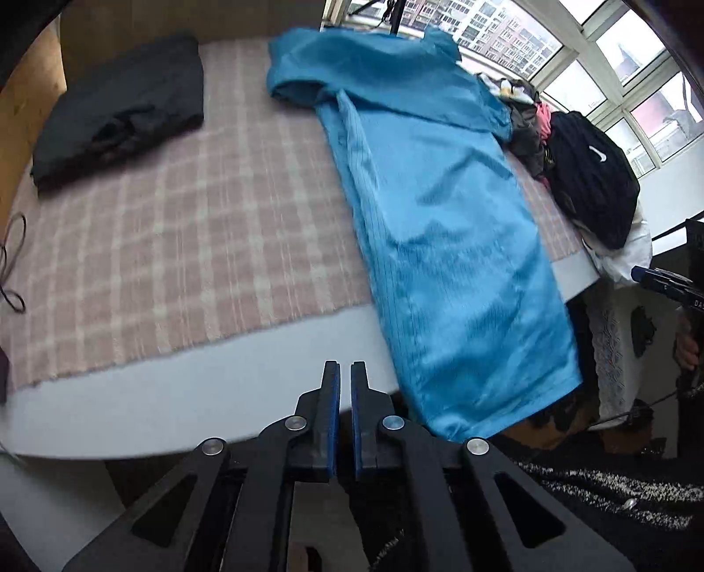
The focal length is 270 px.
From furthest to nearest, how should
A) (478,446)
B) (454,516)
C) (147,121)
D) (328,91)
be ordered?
(328,91), (147,121), (478,446), (454,516)

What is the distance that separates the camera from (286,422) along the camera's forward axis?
72 mm

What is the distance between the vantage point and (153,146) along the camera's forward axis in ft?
0.671

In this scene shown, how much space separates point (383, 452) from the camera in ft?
0.210

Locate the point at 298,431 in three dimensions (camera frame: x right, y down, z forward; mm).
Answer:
(-14, 38, 68)

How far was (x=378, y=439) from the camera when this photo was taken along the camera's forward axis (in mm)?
69

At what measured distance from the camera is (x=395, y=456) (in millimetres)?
62

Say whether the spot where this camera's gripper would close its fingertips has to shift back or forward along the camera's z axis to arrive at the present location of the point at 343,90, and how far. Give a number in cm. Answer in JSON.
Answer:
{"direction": "forward", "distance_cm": 13.8}

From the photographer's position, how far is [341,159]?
0.842 ft

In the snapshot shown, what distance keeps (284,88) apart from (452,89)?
0.275 meters

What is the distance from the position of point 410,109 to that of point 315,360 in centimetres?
33.2

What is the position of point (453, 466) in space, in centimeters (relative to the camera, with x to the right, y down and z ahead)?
(2.8, 4.5, 5.7)

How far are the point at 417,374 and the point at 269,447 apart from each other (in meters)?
0.139

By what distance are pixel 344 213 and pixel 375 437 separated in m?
0.207

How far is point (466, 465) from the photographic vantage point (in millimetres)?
54

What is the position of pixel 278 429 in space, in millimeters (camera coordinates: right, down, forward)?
(-20, 38, 69)

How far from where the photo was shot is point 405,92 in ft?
0.992

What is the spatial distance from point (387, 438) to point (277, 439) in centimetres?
3.0

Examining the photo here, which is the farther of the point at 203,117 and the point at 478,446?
the point at 203,117

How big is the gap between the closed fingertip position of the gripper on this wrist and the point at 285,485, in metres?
0.082

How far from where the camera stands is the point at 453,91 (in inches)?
12.98

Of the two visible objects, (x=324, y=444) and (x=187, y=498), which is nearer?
(x=187, y=498)

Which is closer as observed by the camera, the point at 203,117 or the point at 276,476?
the point at 276,476

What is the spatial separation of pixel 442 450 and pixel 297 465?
0.039 metres

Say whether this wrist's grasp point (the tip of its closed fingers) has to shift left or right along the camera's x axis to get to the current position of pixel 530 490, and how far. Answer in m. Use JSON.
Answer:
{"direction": "right", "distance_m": 0.043}

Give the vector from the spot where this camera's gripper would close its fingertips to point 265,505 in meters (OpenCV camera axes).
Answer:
(-0.017, 0.009, -0.089)

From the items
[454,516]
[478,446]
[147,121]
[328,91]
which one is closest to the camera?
[454,516]
